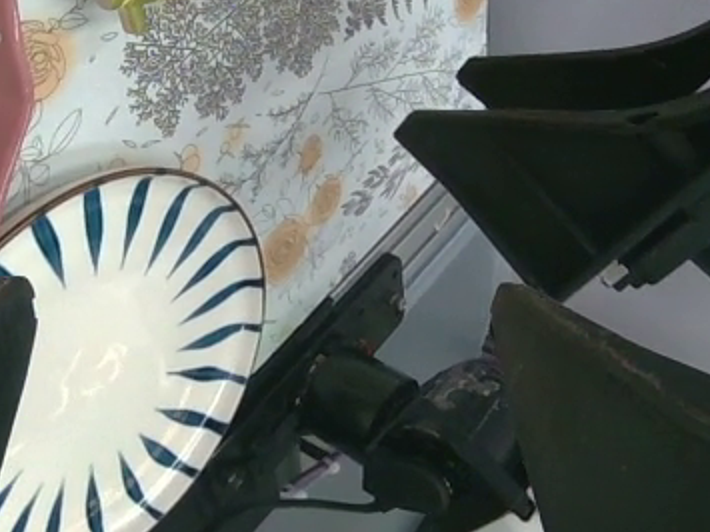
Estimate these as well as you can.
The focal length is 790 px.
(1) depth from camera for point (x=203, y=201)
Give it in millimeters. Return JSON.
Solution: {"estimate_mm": 348}
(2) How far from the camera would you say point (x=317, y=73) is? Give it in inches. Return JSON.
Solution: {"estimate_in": 15.9}
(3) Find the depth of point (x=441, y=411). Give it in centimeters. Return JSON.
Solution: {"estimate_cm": 44.9}
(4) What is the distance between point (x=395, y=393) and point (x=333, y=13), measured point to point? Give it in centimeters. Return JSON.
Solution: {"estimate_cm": 22.4}
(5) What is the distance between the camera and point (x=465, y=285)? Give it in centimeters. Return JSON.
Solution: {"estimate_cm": 69.3}
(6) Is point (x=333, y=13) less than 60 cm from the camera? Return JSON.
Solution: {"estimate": true}
